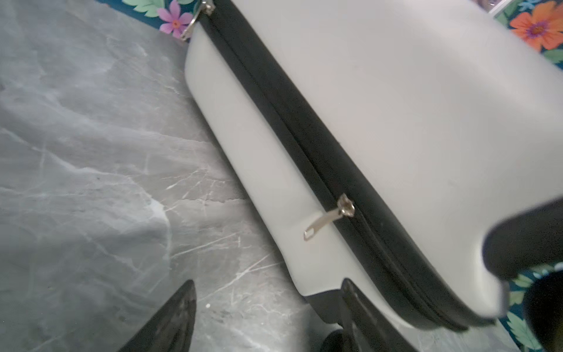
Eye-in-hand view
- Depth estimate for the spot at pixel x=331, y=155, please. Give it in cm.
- 12.2 cm
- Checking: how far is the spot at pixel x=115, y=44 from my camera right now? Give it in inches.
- 10.2 in
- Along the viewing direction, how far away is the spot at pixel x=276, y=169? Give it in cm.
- 17.3 cm
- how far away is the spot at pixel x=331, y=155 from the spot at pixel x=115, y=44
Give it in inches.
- 12.5 in
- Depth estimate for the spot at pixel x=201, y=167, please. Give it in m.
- 0.226 m
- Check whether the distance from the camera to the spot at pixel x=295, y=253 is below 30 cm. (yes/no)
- yes
